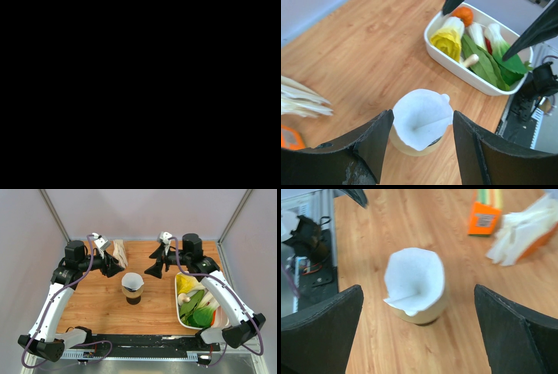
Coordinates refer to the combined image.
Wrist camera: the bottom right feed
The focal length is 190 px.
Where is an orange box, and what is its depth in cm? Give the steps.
Pixel: (484, 211)
Opposite edges: (471, 207), (501, 212)
Size in the image = sqrt((501 - 471)^2 + (212 - 207)^2) = 30 px
True size ≈ 7.4 cm
Depth = focal length * true size / size in the image = 190 * 7.4 / 30 = 46.9 cm
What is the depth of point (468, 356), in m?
0.433
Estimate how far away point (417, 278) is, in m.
0.334
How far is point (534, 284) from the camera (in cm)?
49.0
